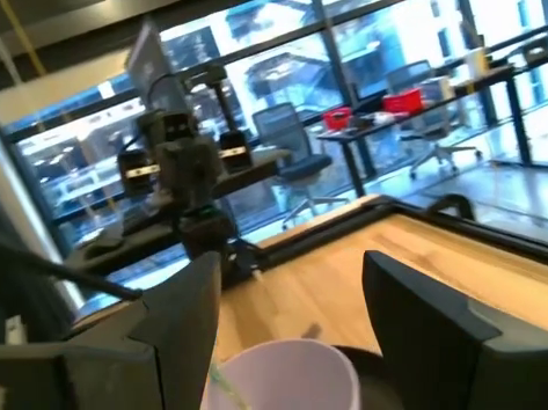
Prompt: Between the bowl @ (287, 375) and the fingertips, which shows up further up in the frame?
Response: The fingertips are further up in the frame.

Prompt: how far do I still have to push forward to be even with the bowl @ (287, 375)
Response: 0.176 metres or so.

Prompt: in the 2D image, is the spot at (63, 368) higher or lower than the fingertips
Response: The spot at (63, 368) is lower in the 2D image.

